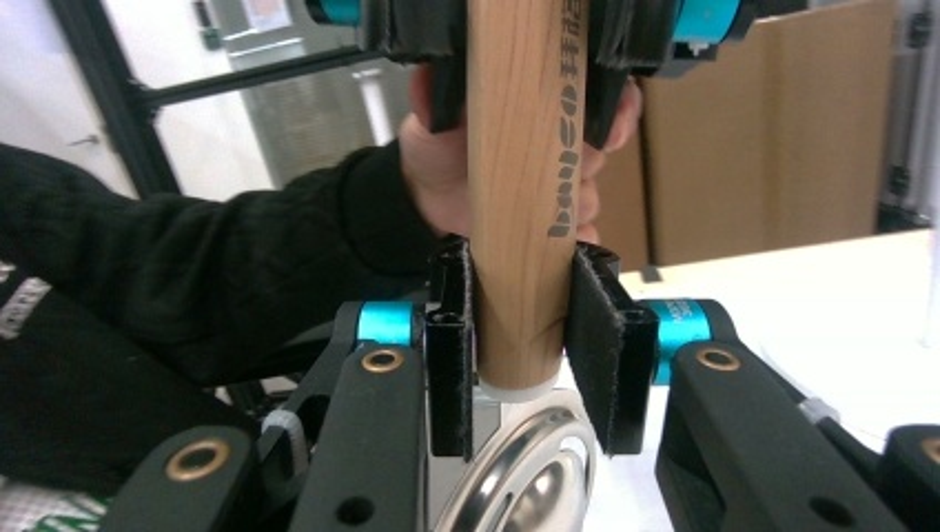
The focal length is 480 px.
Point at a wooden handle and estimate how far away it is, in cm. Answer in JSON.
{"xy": [526, 38], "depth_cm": 8.1}
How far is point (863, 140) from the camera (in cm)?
169.8
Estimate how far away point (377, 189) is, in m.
0.28
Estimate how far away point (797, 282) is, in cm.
45.7
